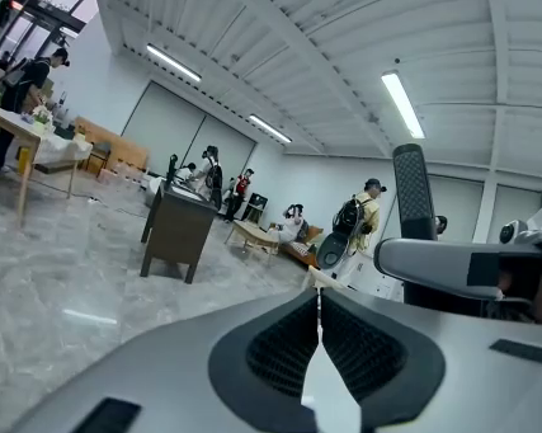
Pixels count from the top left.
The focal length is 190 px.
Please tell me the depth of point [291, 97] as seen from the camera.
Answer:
Approximately 318.4 centimeters
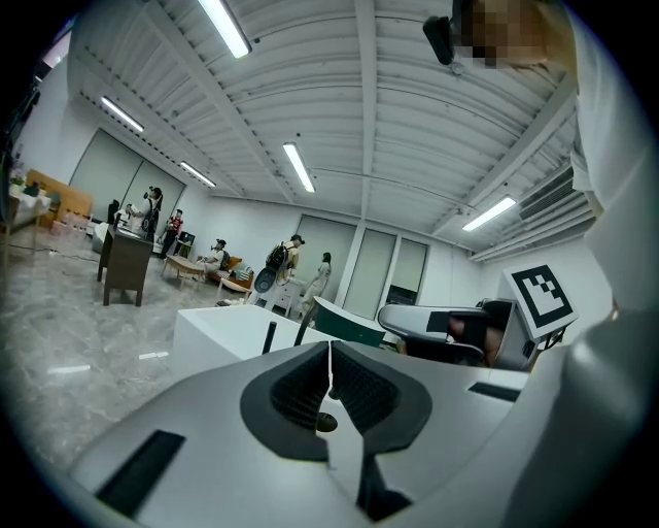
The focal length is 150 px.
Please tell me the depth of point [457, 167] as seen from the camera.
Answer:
Approximately 157.5 centimeters
